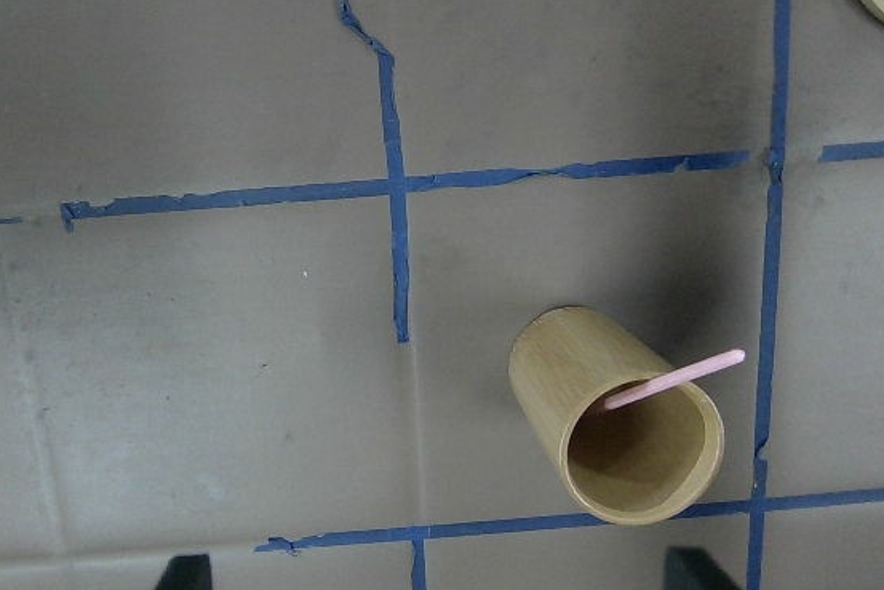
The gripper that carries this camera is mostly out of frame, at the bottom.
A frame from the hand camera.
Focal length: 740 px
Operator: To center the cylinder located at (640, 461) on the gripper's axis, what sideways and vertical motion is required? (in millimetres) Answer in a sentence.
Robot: The in-plane displacement from the gripper axis to the cylinder located at (640, 461) amounts to 134 mm right and 56 mm down.
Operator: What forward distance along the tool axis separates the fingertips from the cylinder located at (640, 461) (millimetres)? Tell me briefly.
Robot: Roughly 252 mm ahead of the tips.
